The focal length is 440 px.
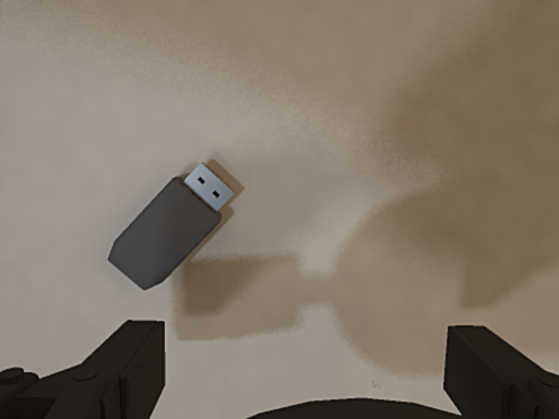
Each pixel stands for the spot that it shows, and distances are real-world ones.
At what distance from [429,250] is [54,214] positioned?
5.00 inches

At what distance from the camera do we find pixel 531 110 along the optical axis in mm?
146

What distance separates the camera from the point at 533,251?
0.15m

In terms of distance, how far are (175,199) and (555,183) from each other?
128mm

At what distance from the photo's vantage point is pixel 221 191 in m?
0.14

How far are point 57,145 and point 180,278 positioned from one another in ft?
0.19

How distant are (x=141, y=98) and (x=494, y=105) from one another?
115mm

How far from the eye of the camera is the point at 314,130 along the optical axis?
0.470 ft

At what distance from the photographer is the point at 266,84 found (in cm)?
14.0

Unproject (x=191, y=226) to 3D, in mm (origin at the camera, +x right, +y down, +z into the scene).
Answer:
(-27, 5, 136)

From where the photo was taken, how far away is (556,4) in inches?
5.55

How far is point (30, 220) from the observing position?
0.14 metres

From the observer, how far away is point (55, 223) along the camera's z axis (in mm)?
143

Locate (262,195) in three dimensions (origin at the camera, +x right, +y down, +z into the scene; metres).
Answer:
(-0.006, -0.005, 0.146)
